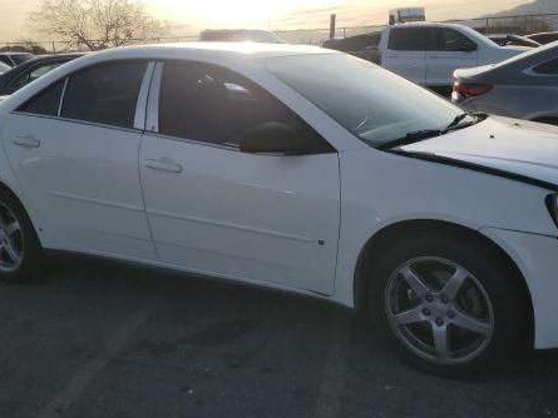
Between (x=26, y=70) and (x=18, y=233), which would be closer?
(x=18, y=233)

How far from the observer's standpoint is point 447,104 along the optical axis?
176 inches

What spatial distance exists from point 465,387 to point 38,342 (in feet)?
7.49

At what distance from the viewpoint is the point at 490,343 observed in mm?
3124

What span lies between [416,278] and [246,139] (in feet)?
3.44

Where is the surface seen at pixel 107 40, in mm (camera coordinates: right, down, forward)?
(-8732, -8598, 37831)

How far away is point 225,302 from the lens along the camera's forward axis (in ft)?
14.5

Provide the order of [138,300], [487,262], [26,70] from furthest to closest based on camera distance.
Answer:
1. [26,70]
2. [138,300]
3. [487,262]

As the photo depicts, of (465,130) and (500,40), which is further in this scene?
(500,40)

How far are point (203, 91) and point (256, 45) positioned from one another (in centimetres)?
67

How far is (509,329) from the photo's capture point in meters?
3.07

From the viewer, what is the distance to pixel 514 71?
6587 mm

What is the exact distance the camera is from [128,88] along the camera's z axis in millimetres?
4215

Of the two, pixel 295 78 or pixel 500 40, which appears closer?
pixel 295 78

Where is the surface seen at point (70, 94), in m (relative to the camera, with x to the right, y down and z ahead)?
(-1.24, -0.69, 4.46)

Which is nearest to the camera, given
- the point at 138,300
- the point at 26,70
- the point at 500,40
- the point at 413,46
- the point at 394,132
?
the point at 394,132

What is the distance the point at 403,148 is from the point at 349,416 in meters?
1.26

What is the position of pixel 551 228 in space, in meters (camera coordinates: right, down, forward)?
(1.12, 0.08, 2.93)

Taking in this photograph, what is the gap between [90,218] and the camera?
429 centimetres

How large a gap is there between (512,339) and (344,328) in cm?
110

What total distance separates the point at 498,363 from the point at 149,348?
1.79 m

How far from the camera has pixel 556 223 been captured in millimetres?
2926

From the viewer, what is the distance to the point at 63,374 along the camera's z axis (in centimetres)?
361
